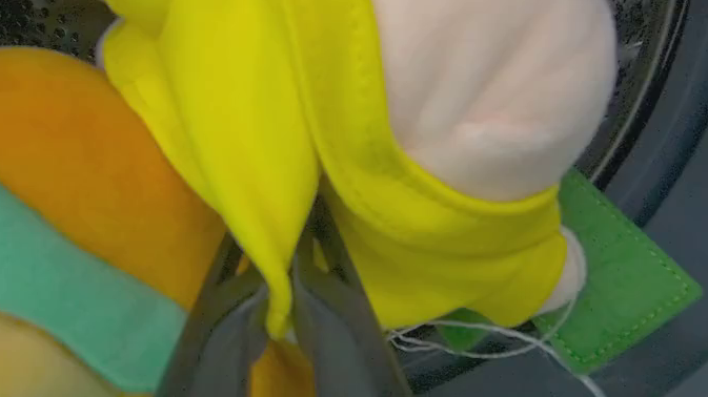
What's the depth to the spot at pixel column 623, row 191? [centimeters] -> 19.5 cm or so.
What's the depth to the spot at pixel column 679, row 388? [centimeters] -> 16.5 cm or so.
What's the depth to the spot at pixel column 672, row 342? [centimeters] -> 17.3 cm or so.
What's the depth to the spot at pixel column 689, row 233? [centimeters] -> 17.0 cm or so.
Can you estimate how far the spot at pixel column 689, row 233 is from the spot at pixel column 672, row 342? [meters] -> Close to 0.035 m.
